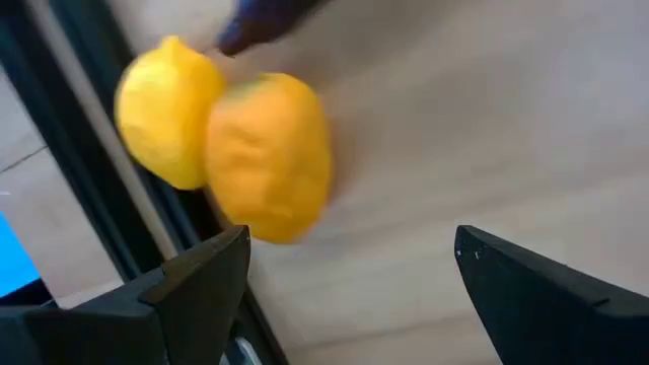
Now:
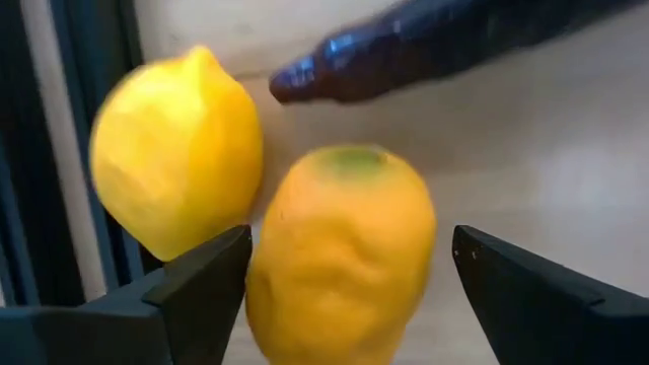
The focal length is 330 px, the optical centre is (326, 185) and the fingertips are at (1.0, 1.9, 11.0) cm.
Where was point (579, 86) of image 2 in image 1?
out of view
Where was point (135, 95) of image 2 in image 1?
[134, 78]
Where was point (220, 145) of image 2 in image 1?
[195, 96]
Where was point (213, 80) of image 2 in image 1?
[182, 56]
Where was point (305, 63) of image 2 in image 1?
[234, 22]
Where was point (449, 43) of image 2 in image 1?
out of view
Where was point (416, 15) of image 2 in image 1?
out of view
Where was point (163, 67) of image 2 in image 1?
[149, 54]
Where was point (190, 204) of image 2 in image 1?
[184, 140]
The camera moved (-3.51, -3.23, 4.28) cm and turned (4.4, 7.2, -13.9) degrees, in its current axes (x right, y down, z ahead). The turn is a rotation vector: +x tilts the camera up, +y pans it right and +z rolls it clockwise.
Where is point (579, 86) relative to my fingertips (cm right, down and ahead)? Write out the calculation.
Same point in image 1: out of view, so can't triangulate
Depth by eye: about 11.0 cm
Right of the camera: about 8.6 cm
Down from the camera: about -3.3 cm
Offset = (right, down, depth) - fingertips = (8.6, -3.3, 11.0) - (1.0, 1.9, 11.0) = (7.6, -5.2, 0.0) cm
If I closed now, would that point be between the fingertips? no
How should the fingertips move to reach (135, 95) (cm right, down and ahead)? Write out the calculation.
Same point in image 1: (134, 78)
Lens distortion: small
Corrected for the turn = (134, 78) rotated by (-4.4, -7.2, 13.9) degrees = (112, 48)
Shift in y = 48 - 95 = -47 px
Pixels from centre = 48 - 185 = -137 px
Depth = (focal length * move down - pixels from centre * move ahead) / shift = (330 * (-3.23) - (-137) * 4.28) / (-47) = (-1065.9 - (-586.36)) / (-47) = -479.54 / (-47) = 10.2 cm
Right of the camera = (x - centre x) * depth / focal length = (135 - 326) * 10.2 / 330 = -5.9 cm
Down from the camera = (y - centre y) * depth / focal length = (95 - 185) * 10.2 / 330 = -2.8 cm
Offset = (right, down, depth) - fingertips = (-5.9, -2.8, 10.2) - (1.0, 1.9, 11.0) = (-6.9, -4.7, -0.8) cm
If I closed now, would that point be between the fingertips? no
